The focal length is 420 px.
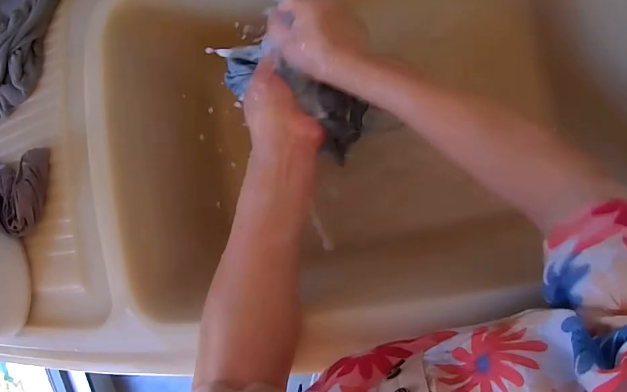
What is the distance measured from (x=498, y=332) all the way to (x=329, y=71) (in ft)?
0.80

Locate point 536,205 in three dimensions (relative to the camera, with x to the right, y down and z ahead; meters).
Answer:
(0.154, 0.005, 0.257)

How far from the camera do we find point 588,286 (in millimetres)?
183

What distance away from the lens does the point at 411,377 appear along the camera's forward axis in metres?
0.23

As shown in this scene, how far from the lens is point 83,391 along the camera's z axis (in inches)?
50.00

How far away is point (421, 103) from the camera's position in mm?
304

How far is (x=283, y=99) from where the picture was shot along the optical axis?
344 mm

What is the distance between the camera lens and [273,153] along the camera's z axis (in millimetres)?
332

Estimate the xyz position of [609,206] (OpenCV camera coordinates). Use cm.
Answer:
(17.1, 0.5, 19.6)

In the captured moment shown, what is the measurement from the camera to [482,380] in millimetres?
200

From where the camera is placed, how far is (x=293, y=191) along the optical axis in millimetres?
335

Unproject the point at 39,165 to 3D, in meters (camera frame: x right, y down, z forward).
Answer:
(-0.312, -0.037, 0.396)

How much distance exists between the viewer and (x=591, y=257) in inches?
7.24
